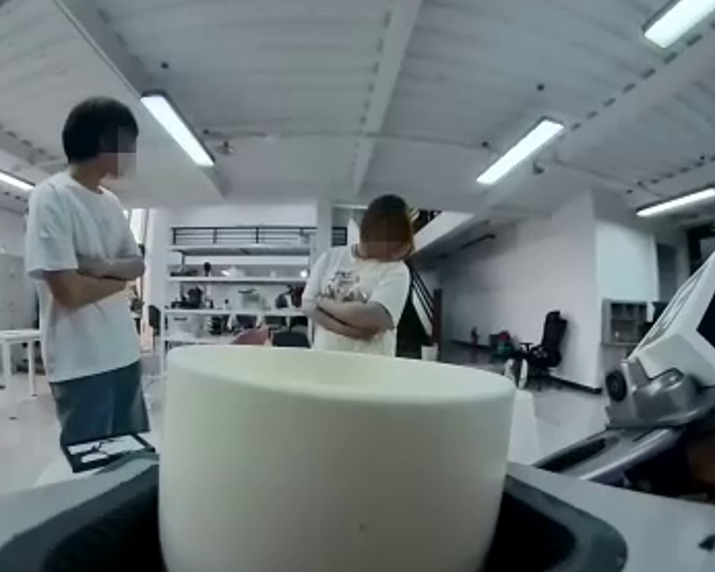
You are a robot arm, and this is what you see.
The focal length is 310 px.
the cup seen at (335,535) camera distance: 2 inches
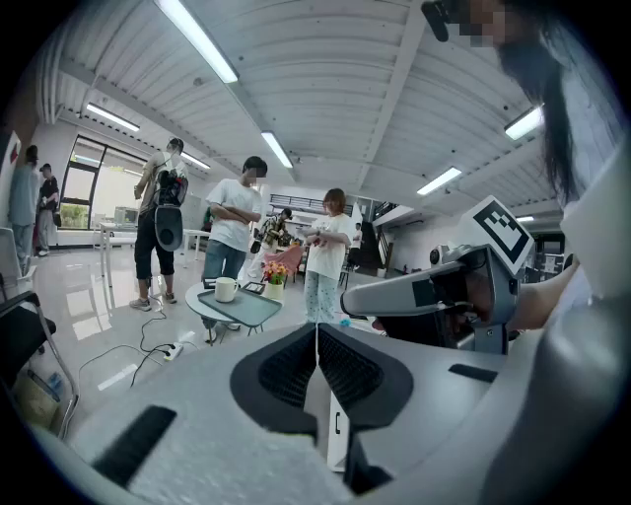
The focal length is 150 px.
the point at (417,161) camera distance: 85 inches
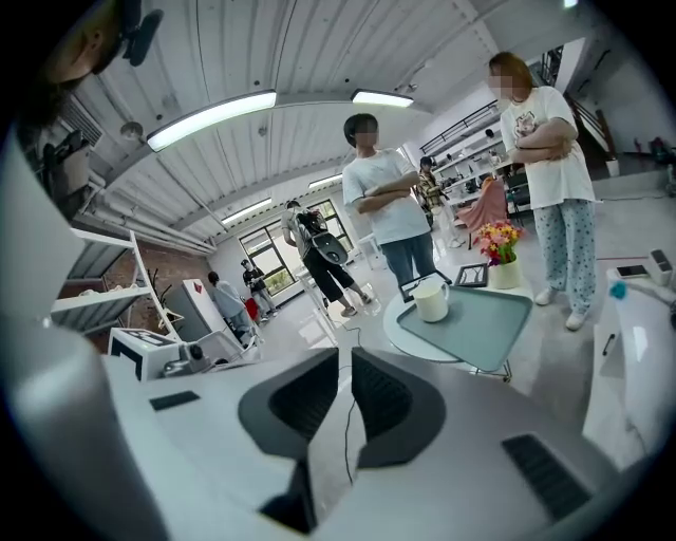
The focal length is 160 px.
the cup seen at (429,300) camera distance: 15 inches
